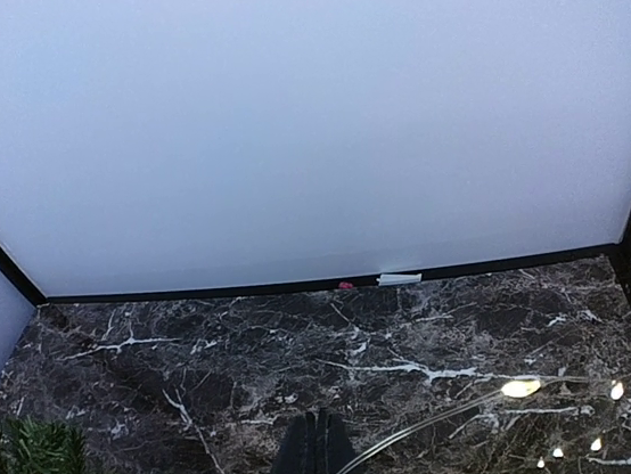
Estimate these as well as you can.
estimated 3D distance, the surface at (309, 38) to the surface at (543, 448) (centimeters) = 48.7
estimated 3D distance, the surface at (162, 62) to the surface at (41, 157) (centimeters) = 28.7
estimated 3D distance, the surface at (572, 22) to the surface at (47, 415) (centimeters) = 90.6
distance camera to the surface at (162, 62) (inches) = 15.4
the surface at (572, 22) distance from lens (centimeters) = 30.0
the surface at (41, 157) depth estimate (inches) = 19.6
